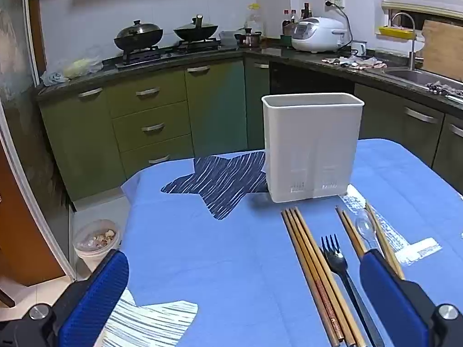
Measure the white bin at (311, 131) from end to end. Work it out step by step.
Real size ≈ 16.5 cm
Opposite edges: (312, 94), (317, 197)
Size in the image = √((317 - 312)² + (197 - 94)²) = 103 px
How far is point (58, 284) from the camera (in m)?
1.093
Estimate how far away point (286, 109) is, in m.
0.361
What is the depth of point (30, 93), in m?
1.148
